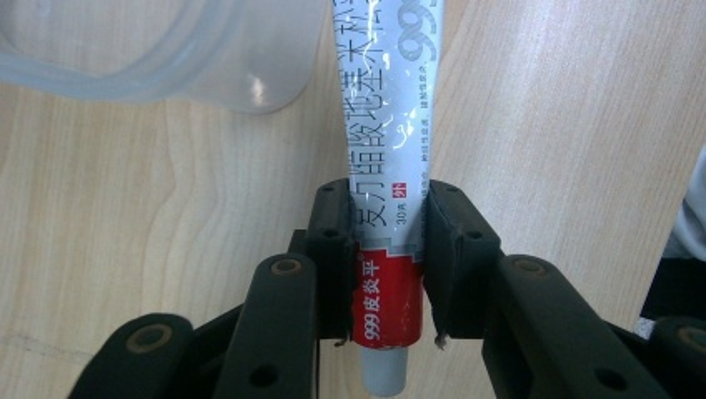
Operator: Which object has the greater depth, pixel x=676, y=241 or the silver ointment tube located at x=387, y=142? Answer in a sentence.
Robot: Pixel x=676, y=241 is farther.
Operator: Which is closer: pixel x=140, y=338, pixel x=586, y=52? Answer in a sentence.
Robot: Pixel x=140, y=338 sits closer.
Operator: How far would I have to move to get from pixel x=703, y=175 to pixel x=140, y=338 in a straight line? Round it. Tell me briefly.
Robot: Straight line: 10in.
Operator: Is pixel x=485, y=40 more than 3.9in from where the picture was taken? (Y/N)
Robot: Y
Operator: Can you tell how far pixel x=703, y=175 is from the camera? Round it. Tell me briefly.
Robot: Depth: 8in.
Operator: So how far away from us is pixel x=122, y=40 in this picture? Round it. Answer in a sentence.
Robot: Pixel x=122, y=40 sits about 7in away.
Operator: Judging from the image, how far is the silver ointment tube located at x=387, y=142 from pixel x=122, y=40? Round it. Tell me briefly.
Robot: Roughly 7in in a straight line.
